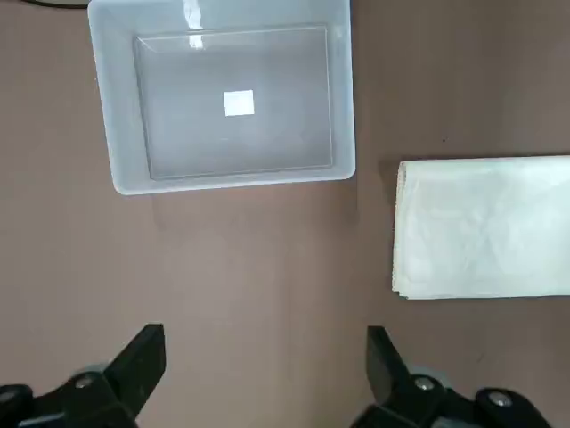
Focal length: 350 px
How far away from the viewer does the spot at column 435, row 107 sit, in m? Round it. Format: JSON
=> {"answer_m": 0.54}
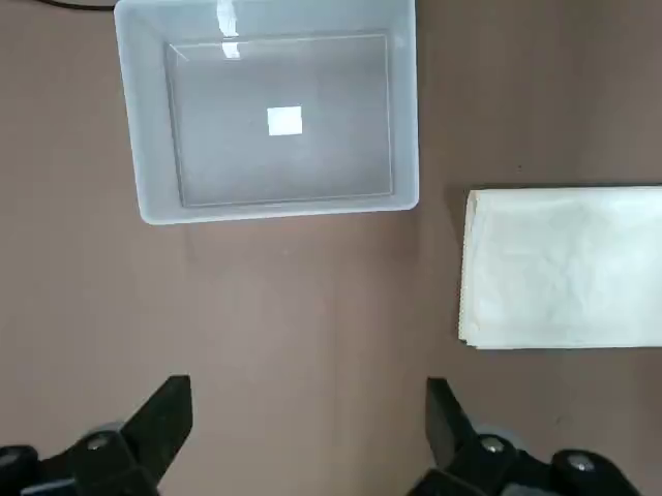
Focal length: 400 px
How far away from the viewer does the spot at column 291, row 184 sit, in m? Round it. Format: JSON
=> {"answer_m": 0.56}
